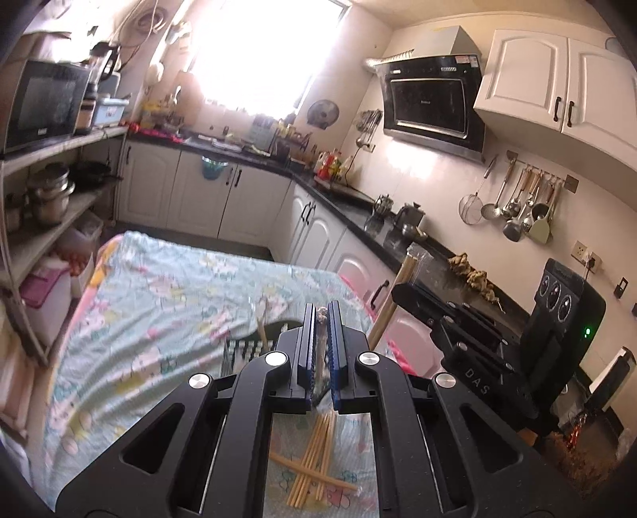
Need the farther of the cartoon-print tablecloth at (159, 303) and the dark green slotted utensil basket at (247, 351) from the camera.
the cartoon-print tablecloth

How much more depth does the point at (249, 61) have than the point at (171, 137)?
approximately 36.4 cm

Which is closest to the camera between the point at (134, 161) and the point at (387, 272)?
the point at (387, 272)

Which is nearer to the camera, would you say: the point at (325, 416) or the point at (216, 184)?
the point at (325, 416)

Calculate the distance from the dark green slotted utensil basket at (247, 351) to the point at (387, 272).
approximately 62.2 cm

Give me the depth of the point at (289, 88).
approximately 189.0 cm

